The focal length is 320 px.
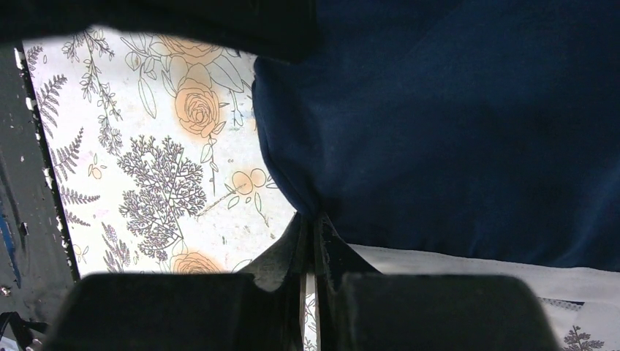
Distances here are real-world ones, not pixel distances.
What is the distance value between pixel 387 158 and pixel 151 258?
16.5 cm

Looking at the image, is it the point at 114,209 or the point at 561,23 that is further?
the point at 114,209

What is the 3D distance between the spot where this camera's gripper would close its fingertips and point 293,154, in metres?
0.03

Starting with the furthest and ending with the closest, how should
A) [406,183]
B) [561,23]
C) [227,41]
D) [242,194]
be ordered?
[242,194] > [406,183] > [561,23] > [227,41]

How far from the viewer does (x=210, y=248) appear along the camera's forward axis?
18.4cm

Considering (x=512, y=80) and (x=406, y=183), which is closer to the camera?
(x=512, y=80)

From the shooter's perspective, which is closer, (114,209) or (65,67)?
(65,67)

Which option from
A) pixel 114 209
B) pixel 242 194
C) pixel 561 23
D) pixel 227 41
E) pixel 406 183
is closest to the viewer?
pixel 227 41

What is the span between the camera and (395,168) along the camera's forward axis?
12.8 cm

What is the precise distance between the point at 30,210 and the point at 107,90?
0.13 m

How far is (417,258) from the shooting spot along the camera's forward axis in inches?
5.56

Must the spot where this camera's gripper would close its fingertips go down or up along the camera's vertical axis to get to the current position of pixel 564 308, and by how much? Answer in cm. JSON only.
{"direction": "down", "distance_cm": 3.6}

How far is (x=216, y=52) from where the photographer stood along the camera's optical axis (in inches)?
5.62

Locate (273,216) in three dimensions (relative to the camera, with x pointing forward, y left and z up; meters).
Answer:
(0.162, 0.020, -0.019)

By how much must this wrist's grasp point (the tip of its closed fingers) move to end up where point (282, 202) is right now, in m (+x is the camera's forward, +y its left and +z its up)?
(0.009, 0.014, 0.007)

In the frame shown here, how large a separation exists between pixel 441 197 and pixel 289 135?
68 millimetres

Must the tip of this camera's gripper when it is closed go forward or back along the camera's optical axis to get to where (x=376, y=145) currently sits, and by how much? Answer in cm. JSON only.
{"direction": "back", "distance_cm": 2.2}

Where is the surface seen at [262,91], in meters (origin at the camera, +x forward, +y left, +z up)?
(0.132, 0.021, 0.037)

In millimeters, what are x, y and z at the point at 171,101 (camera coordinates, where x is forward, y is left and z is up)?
(159, 71, 39)

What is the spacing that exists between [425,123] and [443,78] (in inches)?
0.67

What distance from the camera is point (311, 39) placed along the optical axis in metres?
0.10

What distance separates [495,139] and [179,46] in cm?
14.2

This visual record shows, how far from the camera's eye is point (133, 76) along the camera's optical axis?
161mm

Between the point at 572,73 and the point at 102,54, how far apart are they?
0.20 m

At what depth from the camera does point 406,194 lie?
13.1 centimetres

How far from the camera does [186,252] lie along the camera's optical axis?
0.19 metres

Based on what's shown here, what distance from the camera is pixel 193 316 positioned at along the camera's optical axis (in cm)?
3.1
